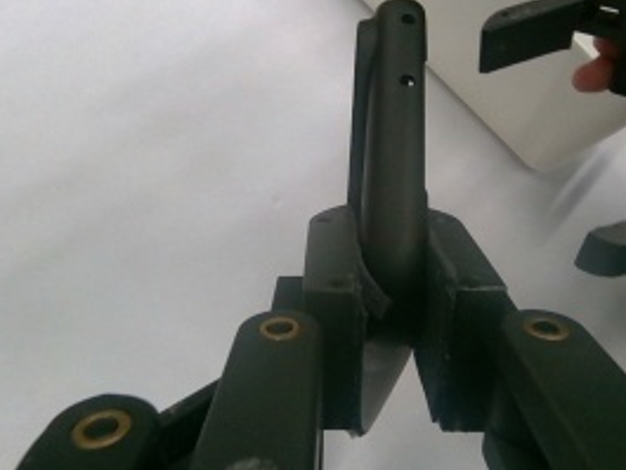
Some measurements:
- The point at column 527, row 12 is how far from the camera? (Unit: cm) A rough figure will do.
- The distance from the camera to the point at column 527, row 12 is 20 cm.
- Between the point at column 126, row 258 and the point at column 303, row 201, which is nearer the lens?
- In the depth comparison of the point at column 303, row 201 and the point at column 126, row 258, the closer one is the point at column 126, row 258.
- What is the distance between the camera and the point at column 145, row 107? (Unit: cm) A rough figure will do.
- The distance between the lens and the point at column 145, row 107 is 29 cm.
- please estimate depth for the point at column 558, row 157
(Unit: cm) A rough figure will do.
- Looking through the camera, the point at column 558, row 157 is about 35 cm away.
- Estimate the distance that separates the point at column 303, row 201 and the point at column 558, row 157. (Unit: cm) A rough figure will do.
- Between the point at column 303, row 201 and the point at column 558, row 157, the distance is 18 cm.
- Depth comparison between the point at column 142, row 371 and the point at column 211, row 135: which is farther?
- Comparing the point at column 211, row 135 and the point at column 142, row 371, the more distant object is the point at column 211, row 135.
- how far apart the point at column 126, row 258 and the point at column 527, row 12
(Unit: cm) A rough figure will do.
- In the real scene, the point at column 126, row 258 and the point at column 527, row 12 are separated by 21 cm, point to point.
